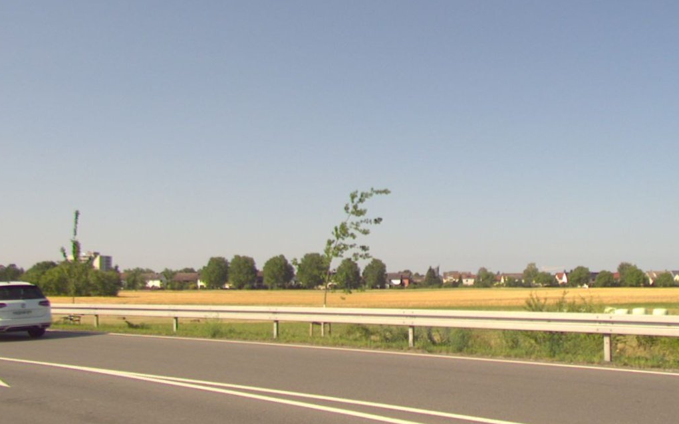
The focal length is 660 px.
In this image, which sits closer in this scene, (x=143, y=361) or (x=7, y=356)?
(x=143, y=361)

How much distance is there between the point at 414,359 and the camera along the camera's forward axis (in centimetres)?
1123

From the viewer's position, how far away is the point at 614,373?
347 inches

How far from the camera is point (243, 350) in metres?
13.7

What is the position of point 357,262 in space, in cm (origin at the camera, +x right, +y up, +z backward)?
(60, -155, -2079)

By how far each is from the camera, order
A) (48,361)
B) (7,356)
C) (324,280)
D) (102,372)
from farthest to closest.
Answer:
(324,280), (7,356), (48,361), (102,372)

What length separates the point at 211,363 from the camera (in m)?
11.6

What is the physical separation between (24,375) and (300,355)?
4452mm

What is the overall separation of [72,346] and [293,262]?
268 inches

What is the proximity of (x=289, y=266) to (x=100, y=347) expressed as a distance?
626 centimetres

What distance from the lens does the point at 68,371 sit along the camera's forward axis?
1159cm

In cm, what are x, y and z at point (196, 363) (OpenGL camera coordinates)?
(-242, -254, -1175)

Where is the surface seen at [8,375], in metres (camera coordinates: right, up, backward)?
(-5.28, -2.57, -11.38)

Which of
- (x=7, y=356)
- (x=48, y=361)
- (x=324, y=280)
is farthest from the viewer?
(x=324, y=280)

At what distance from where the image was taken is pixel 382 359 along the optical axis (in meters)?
11.2

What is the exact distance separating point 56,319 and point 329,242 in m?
7.62

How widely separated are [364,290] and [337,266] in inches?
45.5

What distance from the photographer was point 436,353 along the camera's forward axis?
12.0 metres

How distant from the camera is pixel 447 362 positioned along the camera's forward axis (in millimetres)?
10631

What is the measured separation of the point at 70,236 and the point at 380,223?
629 inches

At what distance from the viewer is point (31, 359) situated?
531 inches

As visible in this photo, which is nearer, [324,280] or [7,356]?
[7,356]
